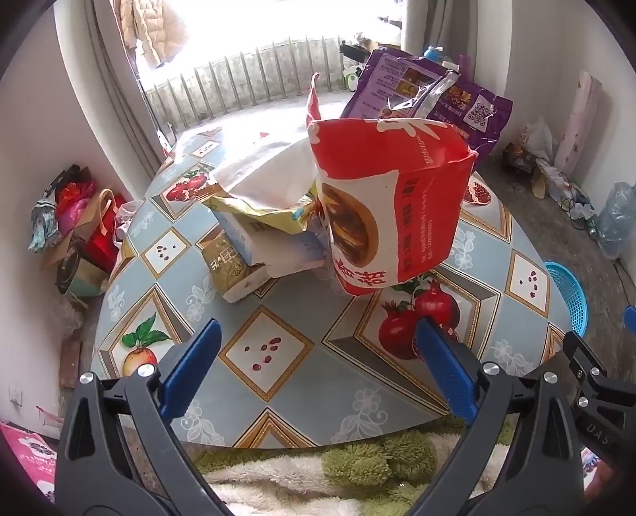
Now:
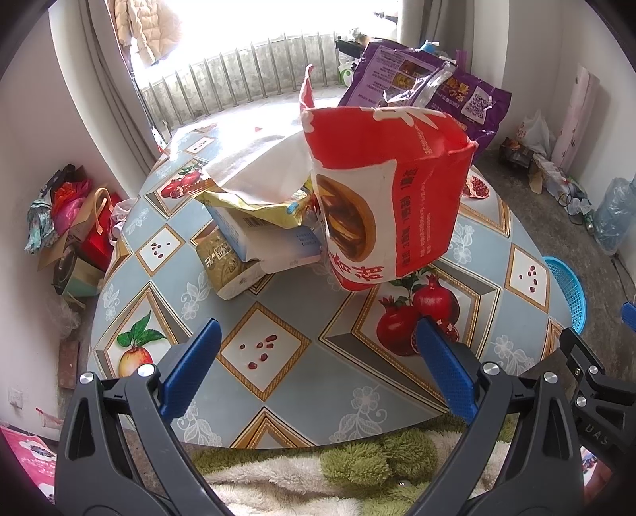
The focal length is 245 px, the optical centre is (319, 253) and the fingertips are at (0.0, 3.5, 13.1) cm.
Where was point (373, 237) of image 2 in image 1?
[376, 243]
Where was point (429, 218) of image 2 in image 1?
[430, 225]
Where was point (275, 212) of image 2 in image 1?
[281, 218]
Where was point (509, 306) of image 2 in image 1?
[509, 311]
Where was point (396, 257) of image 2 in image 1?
[398, 262]
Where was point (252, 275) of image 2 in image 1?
[257, 278]
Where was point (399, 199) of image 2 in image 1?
[401, 207]
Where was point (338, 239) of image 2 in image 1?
[342, 245]
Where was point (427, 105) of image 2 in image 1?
[430, 114]
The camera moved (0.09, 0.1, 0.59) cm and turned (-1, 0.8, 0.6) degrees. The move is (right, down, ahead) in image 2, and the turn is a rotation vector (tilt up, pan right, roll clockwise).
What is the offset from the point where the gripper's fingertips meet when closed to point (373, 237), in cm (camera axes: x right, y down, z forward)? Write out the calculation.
Match in image 1: (376, 243)
Lens distortion: small
Without the rotation = (376, 243) rotated by (1, -0.8, -0.6) degrees = (372, 238)
Disparity in x = 372 − 373 = -1 px, too small to triangulate
Estimated depth ≈ 14.2 cm
Right of the camera = (x − centre x) × depth ÷ focal length = (373 − 319) × 14.2 ÷ 245 = 3.1 cm
Down from the camera = (y − centre y) × depth ÷ focal length = (237 − 253) × 14.2 ÷ 245 = -0.9 cm
From the fingertips = (right, down, depth) − fingertips = (3.1, -0.9, 14.2) − (0.0, 3.5, 13.1) = (3.1, -4.4, 1.1) cm
Between the fingers? no
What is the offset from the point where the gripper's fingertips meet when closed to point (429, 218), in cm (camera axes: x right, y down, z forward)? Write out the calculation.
Match in image 1: (430, 225)
Lens distortion: small
Without the rotation = (430, 225) rotated by (1, -0.8, -0.6) degrees = (426, 220)
Disparity in x = 426 − 429 = -3 px, too small to triangulate
Estimated depth ≈ 14.5 cm
Right of the camera ≈ 7.1 cm
Down from the camera ≈ -2.2 cm
From the fingertips = (right, down, depth) − fingertips = (7.1, -2.2, 14.5) − (0.0, 3.5, 13.1) = (7.1, -5.7, 1.4) cm
Between the fingers? no
